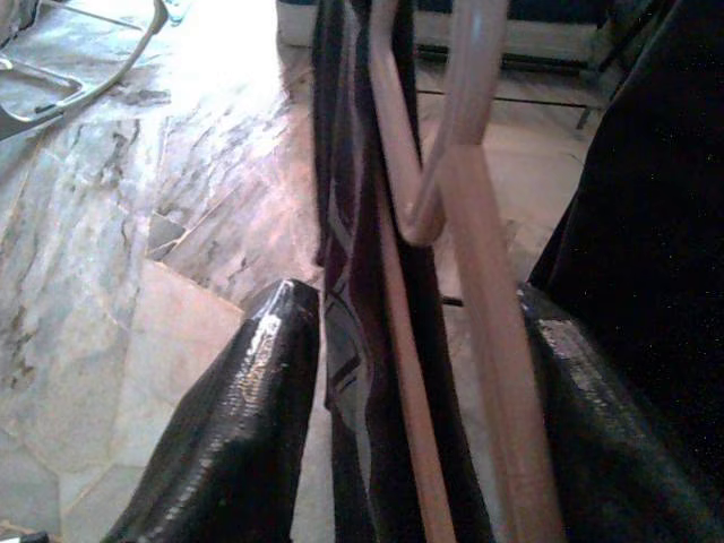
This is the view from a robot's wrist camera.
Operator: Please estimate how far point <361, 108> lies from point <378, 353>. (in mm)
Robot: 49 mm
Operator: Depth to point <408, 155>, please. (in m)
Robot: That's 0.084 m.
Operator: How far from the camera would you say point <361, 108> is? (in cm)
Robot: Looks like 9.4 cm.
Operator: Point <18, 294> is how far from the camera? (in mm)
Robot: Depth: 883 mm.
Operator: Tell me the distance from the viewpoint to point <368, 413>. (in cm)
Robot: Maybe 9.0 cm.
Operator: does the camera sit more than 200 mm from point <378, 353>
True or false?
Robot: false
